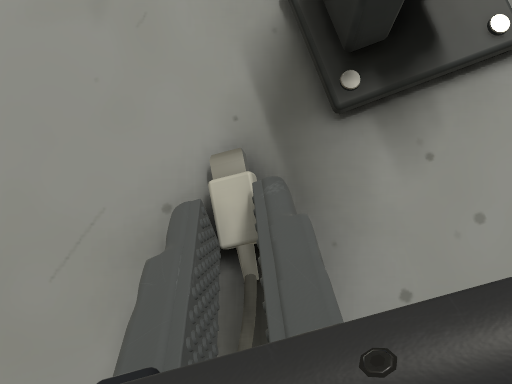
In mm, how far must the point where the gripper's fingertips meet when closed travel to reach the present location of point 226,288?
27

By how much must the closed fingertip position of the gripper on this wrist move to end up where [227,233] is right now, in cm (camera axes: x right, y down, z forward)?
(-0.3, 0.6, -0.1)

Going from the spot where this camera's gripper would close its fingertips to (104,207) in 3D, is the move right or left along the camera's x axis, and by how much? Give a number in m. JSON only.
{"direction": "left", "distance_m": 0.048}

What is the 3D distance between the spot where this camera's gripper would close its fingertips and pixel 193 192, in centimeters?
2.1

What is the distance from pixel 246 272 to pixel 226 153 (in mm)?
41

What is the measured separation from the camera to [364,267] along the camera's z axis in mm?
160

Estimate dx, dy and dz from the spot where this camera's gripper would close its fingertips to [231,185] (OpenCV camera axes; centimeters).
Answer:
(-0.1, -1.0, 0.1)

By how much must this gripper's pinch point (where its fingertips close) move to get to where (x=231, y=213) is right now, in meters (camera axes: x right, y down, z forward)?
(-0.001, 0.000, 0.000)

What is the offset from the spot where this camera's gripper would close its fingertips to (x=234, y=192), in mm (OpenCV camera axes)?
(0, -7, 0)

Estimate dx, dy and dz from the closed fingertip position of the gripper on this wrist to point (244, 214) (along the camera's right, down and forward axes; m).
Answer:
(0.003, 0.000, -0.001)

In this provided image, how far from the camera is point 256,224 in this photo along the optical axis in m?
0.128

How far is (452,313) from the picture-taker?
2.44 inches

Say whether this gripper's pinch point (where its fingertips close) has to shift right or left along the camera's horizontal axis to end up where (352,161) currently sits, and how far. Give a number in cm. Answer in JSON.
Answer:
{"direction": "right", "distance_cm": 4.1}

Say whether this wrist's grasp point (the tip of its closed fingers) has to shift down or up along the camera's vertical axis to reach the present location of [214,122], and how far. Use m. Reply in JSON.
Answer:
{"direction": "up", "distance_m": 0.033}

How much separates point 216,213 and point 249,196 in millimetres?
13

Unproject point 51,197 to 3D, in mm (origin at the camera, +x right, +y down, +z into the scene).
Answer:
(-75, 2, 170)

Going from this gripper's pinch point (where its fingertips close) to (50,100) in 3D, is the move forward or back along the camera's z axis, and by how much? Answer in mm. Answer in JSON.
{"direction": "forward", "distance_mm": 19}

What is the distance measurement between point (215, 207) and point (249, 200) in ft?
0.039

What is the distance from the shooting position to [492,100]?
6.49 inches

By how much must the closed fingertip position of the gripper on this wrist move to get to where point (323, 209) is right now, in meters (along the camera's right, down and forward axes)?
(0.030, -0.002, 0.008)
